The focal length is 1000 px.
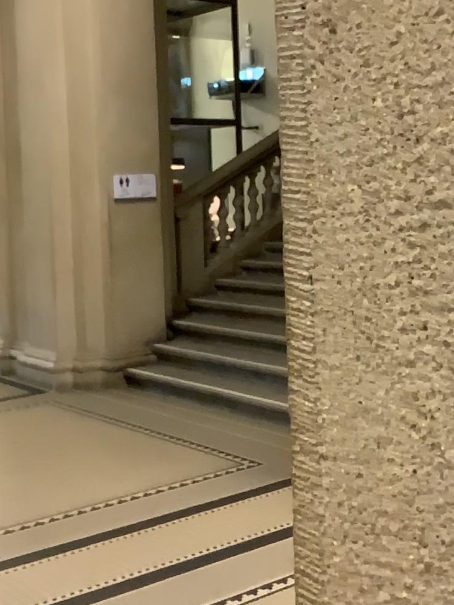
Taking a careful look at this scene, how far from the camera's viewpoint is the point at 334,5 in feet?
1.32

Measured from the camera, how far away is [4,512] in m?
5.19

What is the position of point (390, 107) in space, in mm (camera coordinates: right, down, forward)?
(63, -75, 379)

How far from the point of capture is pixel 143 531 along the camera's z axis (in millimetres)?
4866

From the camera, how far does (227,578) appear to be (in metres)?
4.28

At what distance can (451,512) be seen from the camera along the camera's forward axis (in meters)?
0.38

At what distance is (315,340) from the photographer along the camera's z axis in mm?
430

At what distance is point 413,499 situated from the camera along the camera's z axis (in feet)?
1.29

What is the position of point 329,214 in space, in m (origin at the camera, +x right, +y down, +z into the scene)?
(0.04, -0.04, 0.42)

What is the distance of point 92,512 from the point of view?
5146 millimetres

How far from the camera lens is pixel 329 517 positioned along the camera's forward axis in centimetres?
43
